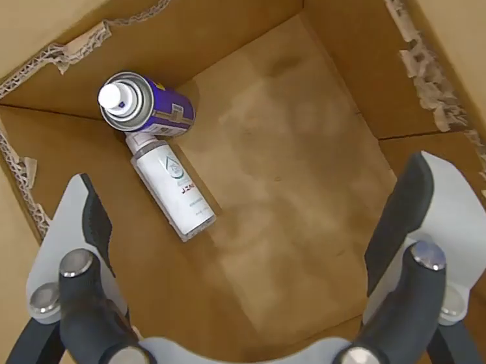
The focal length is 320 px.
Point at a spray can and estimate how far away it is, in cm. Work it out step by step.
Position in the image: (134, 103)
Endpoints: (134, 132), (157, 84)
Size in the image = √((157 - 134)² + (132 - 84)²) = 53 px
Actual size ≈ 4.0 cm
Depth = focal length × actual size / size in the image = 320 × 4.0 / 53 = 24.2 cm
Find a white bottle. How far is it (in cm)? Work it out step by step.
Position in the image: (186, 208)
Endpoints: (150, 191), (184, 169)
Size in the image = √((184 - 150)² + (191 - 169)²) = 40 px
Actual size ≈ 3.5 cm
Depth = focal length × actual size / size in the image = 320 × 3.5 / 40 = 28.0 cm
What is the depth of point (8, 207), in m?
0.168
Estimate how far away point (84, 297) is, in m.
0.072
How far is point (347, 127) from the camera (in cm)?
30.0
